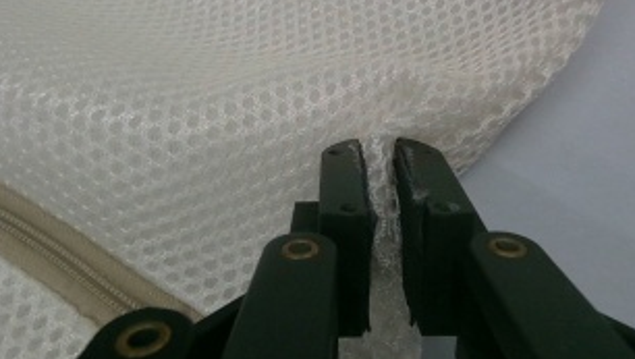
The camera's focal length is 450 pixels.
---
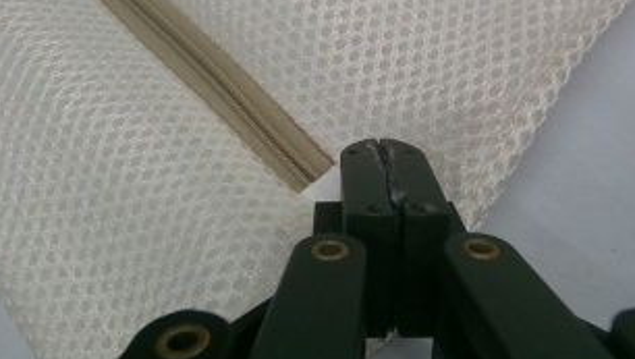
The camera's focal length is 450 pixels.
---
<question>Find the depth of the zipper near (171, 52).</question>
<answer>The camera's distance to the zipper near (171, 52) comes out to 13.1 cm.</answer>
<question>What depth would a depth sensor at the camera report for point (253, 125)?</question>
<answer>Relative to the camera, point (253, 125) sits at a depth of 11.2 cm.</answer>
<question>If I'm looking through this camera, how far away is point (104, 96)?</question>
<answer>Point (104, 96) appears at a camera distance of 11.3 cm.</answer>
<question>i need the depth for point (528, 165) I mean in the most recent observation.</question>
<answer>Point (528, 165) has a depth from the camera of 10.4 cm.</answer>
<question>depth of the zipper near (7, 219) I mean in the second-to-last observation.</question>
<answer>The camera is separated from the zipper near (7, 219) by 11.7 cm.</answer>
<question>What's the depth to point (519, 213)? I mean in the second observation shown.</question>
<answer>Point (519, 213) lies at roughly 9.9 cm from the camera.</answer>
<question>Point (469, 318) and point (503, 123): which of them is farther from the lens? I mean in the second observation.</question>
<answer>Of point (469, 318) and point (503, 123), the camera is farther from point (503, 123).</answer>
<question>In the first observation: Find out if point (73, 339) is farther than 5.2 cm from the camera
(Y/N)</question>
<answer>Y.</answer>
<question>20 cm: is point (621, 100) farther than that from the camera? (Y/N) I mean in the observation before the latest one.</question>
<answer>N.</answer>
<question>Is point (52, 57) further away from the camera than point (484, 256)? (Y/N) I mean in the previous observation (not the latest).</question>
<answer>Y.</answer>
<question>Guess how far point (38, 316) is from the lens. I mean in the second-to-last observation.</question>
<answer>Relative to the camera, point (38, 316) sits at a depth of 10.6 cm.</answer>
